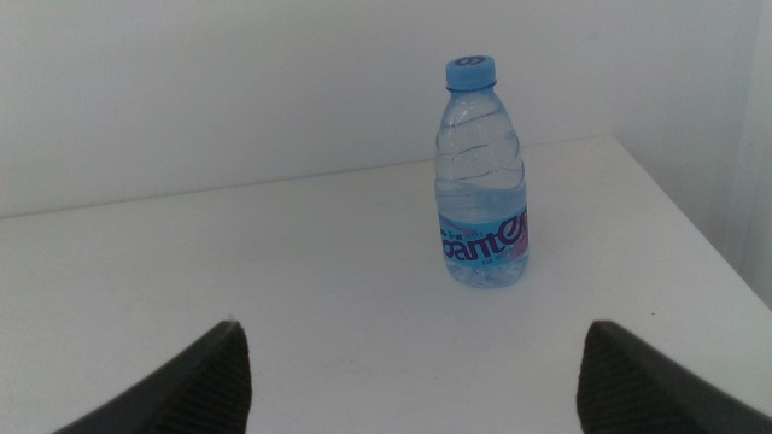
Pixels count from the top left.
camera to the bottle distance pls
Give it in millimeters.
Approximately 365 mm.
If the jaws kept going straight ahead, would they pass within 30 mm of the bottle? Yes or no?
No.
